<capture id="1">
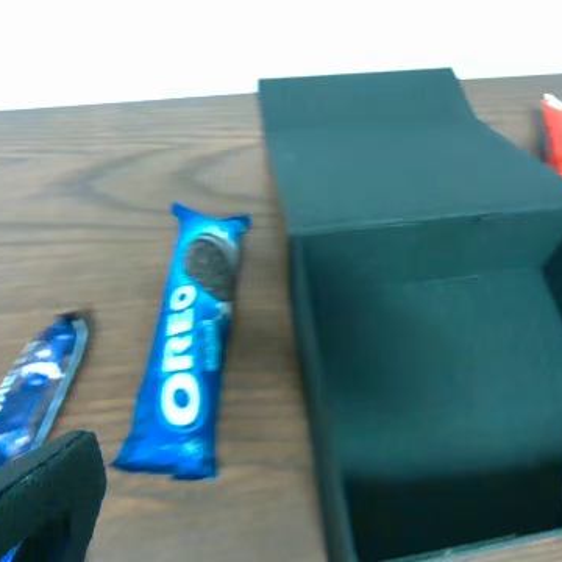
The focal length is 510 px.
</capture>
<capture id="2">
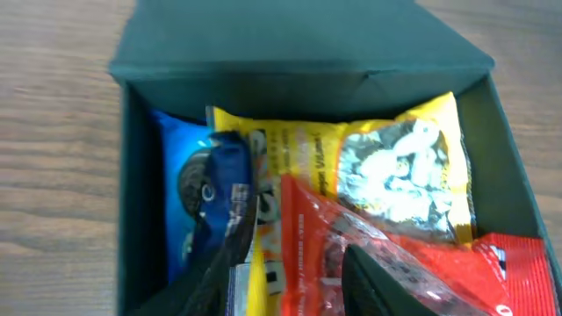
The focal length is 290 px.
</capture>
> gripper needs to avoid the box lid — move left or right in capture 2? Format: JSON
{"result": "right"}
